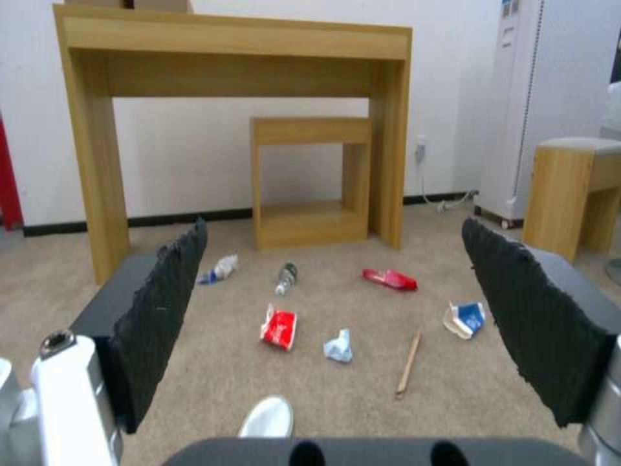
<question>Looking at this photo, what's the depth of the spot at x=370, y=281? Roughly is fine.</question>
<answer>approx. 129 centimetres</answer>
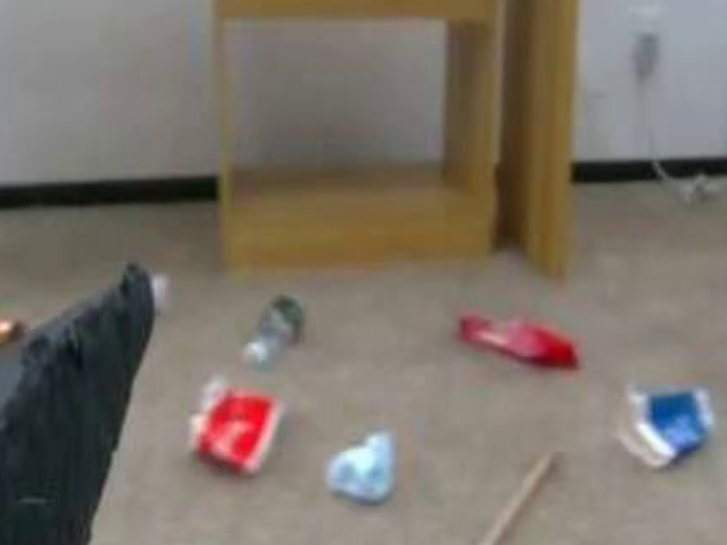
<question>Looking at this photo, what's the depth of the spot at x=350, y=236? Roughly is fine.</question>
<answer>approx. 176 centimetres</answer>
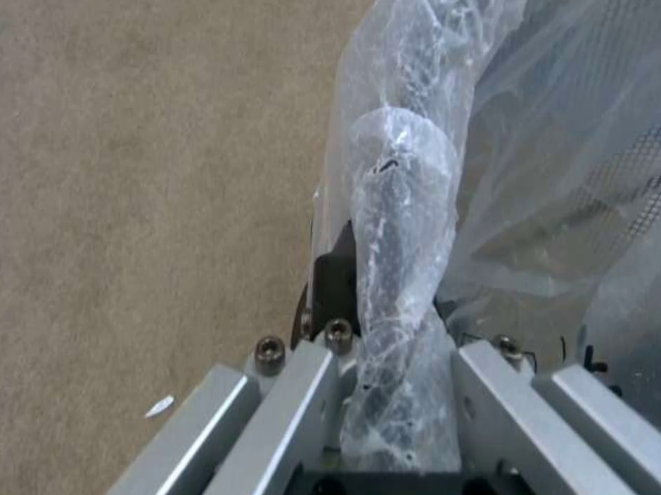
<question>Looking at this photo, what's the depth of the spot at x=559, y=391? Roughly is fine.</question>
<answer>approx. 8 centimetres</answer>
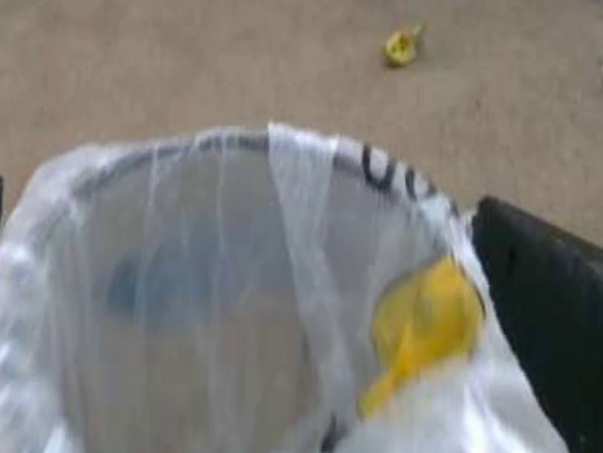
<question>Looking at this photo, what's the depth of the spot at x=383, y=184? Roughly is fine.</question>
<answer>approx. 36 centimetres</answer>
